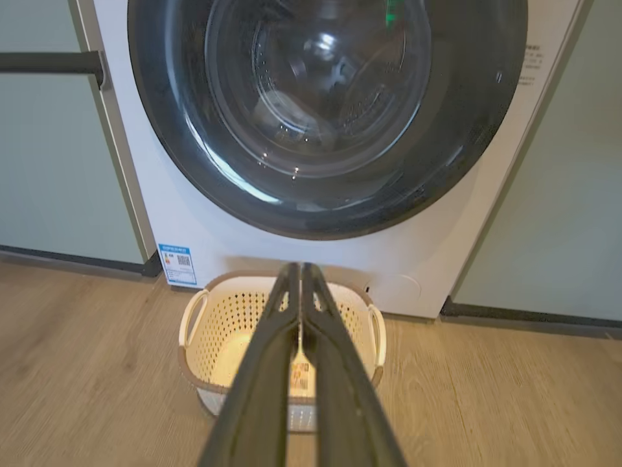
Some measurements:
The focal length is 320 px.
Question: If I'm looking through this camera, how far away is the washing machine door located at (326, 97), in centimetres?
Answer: Around 44.3 cm.

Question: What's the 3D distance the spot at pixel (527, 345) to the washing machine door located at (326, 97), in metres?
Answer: About 0.655 m, straight-line.

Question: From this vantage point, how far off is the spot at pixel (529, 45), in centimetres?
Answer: Looks like 36.6 cm.

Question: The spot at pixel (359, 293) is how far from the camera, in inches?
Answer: The depth is 22.0 in.

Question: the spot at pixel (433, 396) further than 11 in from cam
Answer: yes

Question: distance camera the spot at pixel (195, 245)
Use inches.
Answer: The depth is 24.6 in.

